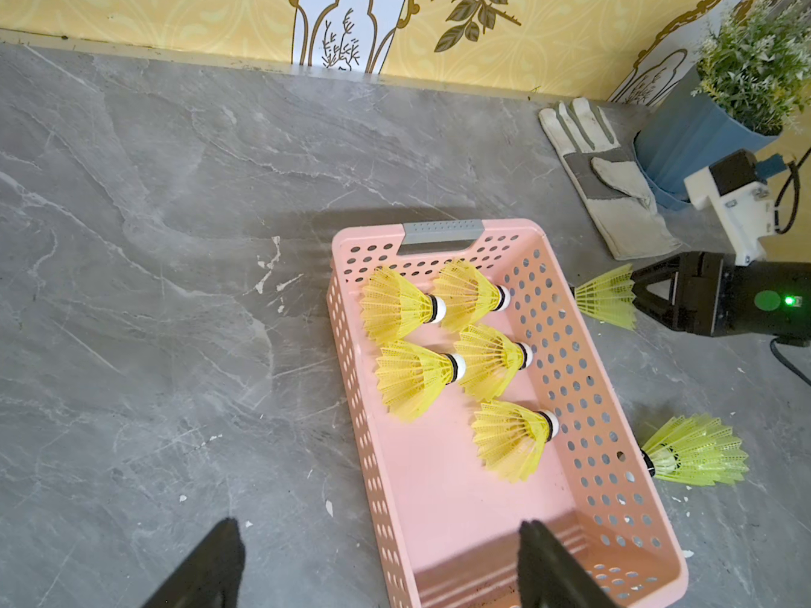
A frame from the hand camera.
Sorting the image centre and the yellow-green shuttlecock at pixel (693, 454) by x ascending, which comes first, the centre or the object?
the centre
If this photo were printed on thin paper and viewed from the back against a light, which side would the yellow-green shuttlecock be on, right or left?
left
